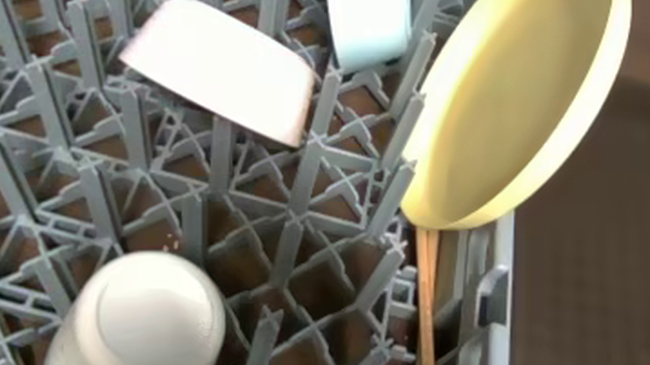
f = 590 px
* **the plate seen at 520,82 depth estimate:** 35.9 cm
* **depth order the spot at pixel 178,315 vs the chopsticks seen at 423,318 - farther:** The chopsticks seen at 423,318
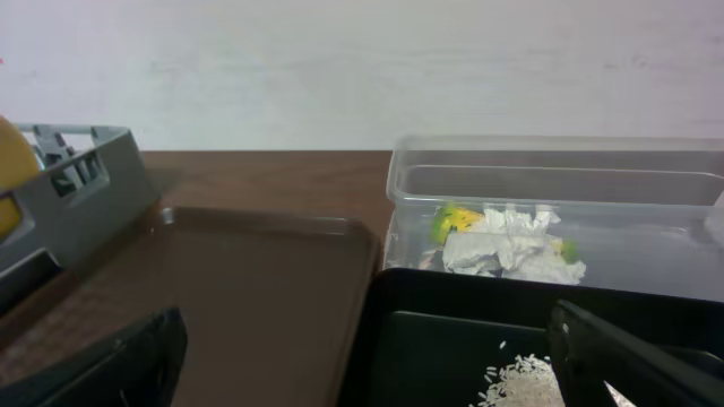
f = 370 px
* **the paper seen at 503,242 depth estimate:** 32.6 cm
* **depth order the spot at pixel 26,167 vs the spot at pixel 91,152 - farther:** The spot at pixel 91,152
